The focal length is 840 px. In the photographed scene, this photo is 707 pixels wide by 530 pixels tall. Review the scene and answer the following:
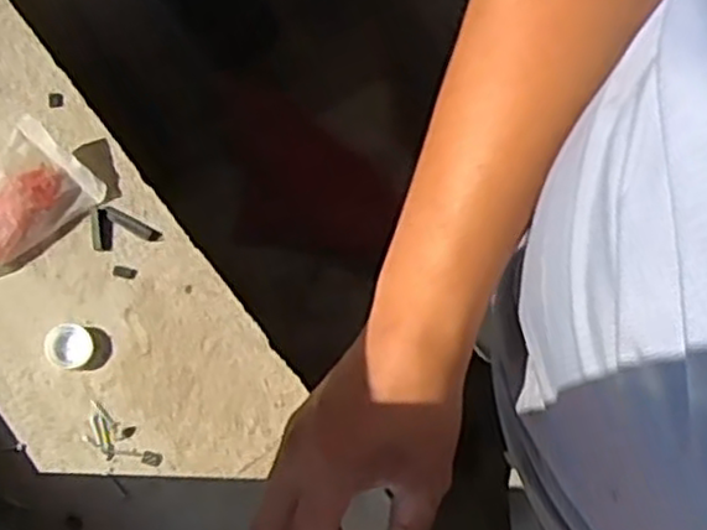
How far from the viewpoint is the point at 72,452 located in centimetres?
57.1

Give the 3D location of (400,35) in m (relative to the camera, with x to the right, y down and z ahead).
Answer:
(0.078, -0.382, 1.420)

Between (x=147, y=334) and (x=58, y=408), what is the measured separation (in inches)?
3.10

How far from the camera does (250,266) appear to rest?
4.667 ft

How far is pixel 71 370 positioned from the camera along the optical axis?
584mm

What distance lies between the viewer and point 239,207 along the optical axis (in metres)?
1.395

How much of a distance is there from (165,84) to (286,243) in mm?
323

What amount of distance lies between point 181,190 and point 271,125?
18.1cm

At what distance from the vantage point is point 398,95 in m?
1.434

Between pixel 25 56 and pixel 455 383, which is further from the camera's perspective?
pixel 25 56

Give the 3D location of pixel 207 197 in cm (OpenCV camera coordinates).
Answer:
(-23.8, -11.0, 137.5)

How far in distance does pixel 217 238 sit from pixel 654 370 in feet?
3.916

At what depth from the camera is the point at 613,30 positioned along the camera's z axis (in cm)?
37.2

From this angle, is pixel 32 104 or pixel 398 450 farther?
pixel 32 104

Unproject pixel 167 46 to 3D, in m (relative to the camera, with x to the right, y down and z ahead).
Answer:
(-0.292, -0.343, 1.329)

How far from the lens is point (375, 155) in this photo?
144.3 centimetres

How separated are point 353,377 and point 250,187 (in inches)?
39.85

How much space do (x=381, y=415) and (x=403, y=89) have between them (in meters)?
1.104

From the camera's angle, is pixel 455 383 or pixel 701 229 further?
pixel 455 383

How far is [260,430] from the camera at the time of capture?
1.909 ft

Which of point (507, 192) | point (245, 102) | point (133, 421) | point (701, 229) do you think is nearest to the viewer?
point (701, 229)

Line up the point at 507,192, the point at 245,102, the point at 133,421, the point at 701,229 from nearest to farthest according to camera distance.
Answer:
the point at 701,229 → the point at 507,192 → the point at 133,421 → the point at 245,102

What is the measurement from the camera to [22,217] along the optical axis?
1.915 ft
